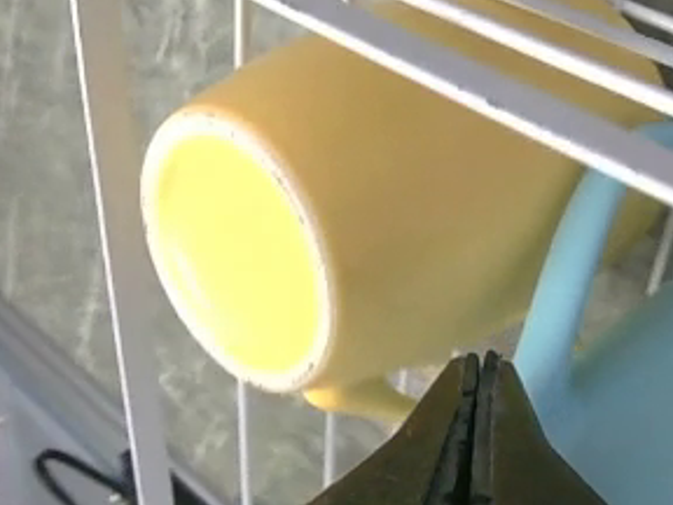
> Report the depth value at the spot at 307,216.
In camera coordinates, the spot at 307,216 has a depth of 16.0 cm.
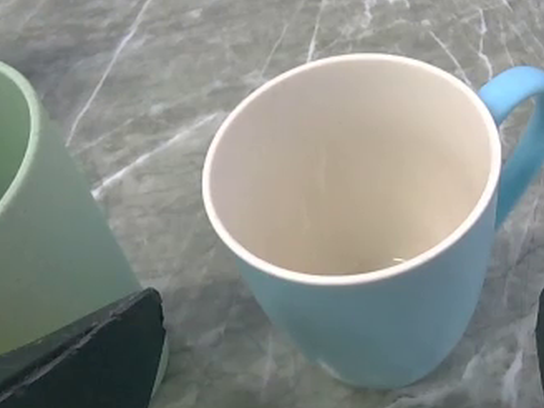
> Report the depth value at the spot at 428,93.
In camera coordinates, the spot at 428,93 has a depth of 19.6 cm.
